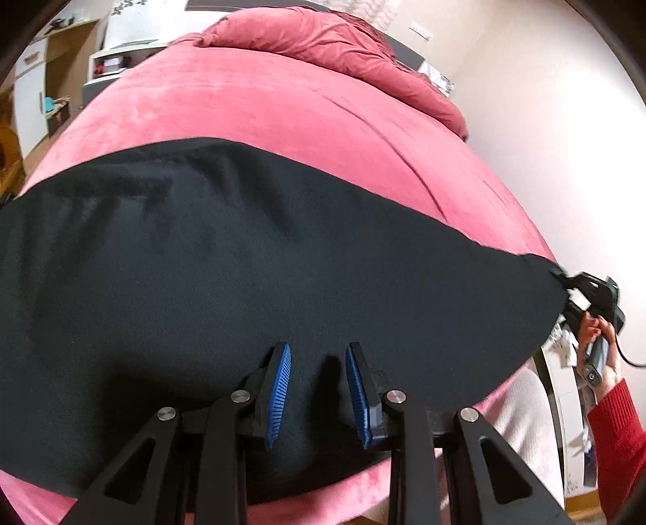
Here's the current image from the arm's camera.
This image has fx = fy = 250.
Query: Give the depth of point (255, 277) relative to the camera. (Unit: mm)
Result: 135 mm
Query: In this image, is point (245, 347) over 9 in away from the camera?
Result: nope
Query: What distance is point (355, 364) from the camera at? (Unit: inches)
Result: 3.8 in
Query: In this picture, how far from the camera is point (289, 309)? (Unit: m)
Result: 0.134 m
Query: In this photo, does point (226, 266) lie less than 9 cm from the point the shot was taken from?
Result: nope
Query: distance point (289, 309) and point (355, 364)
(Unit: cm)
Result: 5.2 cm
